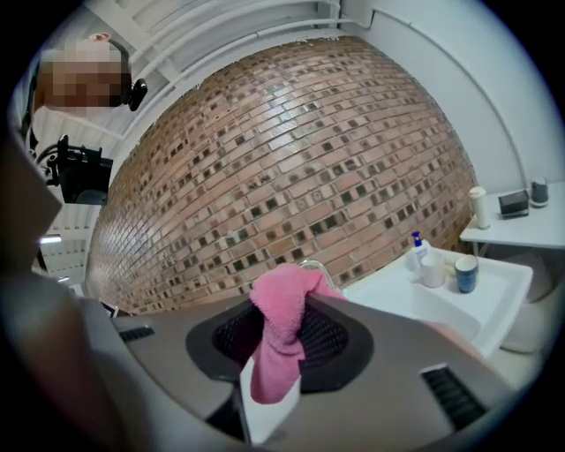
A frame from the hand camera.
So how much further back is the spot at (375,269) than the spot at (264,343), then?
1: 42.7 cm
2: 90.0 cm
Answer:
1: 42.7 cm
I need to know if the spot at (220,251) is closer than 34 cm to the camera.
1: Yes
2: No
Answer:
2: No
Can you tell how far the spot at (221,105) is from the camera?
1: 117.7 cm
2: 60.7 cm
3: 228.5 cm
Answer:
2: 60.7 cm
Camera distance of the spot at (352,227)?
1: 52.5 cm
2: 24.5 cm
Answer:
1: 52.5 cm
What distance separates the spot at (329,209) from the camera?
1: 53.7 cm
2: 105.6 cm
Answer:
1: 53.7 cm
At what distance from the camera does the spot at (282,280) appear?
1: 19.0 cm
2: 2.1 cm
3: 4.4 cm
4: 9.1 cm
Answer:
4: 9.1 cm
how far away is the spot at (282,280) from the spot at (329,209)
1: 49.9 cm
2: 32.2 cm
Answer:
1: 49.9 cm
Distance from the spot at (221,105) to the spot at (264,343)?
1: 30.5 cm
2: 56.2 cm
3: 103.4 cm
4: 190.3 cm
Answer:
3: 103.4 cm
